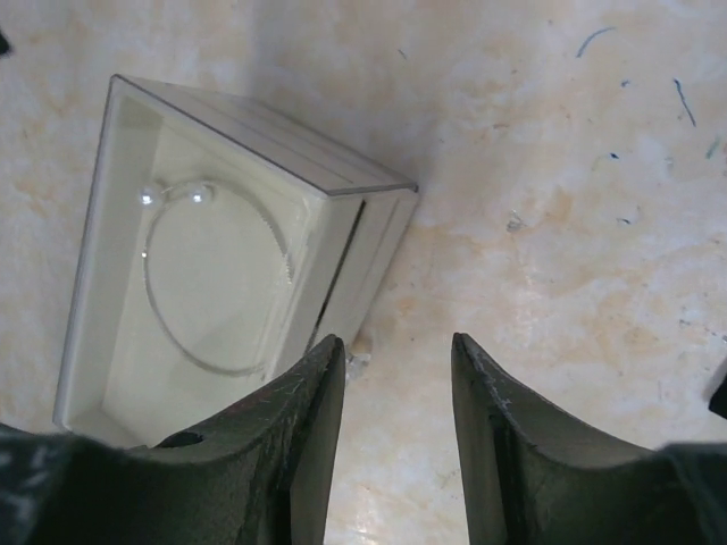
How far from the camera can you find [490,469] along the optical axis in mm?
80

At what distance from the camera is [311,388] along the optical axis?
3.95 inches

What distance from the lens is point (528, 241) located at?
0.27 metres

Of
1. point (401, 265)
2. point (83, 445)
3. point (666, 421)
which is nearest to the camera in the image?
point (83, 445)

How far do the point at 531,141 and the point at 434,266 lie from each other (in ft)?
0.30

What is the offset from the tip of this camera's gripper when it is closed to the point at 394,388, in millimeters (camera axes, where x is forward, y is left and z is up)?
(184, -11, -57)

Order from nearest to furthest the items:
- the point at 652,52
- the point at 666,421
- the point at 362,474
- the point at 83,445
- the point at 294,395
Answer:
the point at 83,445 → the point at 294,395 → the point at 652,52 → the point at 666,421 → the point at 362,474

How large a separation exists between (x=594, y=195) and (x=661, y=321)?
76 millimetres

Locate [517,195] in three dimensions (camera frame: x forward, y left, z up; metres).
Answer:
(0.269, -0.087, 0.043)

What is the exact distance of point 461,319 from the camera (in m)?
0.30

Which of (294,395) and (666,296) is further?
(666,296)

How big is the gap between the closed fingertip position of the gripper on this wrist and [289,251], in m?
0.12

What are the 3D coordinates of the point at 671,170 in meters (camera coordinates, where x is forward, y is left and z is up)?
(0.230, -0.154, 0.051)

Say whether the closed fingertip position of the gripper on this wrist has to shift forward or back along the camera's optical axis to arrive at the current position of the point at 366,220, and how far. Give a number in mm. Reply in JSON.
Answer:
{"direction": "forward", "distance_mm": 98}

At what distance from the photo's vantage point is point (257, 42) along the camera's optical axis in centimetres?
33.1

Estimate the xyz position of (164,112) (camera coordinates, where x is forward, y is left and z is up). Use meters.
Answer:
(0.244, 0.094, 0.076)

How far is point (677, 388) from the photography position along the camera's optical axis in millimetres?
247

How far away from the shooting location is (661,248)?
23.8 cm

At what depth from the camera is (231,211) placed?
0.26 meters

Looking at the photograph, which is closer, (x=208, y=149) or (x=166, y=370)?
(x=208, y=149)

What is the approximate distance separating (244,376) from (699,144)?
267mm

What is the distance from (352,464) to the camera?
0.36 meters

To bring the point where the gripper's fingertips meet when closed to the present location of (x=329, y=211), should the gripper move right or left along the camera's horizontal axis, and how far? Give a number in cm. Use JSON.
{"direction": "left", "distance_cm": 2.5}

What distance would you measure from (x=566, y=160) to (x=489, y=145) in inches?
1.70

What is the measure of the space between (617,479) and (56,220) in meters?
0.53

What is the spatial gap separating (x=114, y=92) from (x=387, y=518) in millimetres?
321

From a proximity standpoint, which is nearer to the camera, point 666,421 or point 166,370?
point 666,421
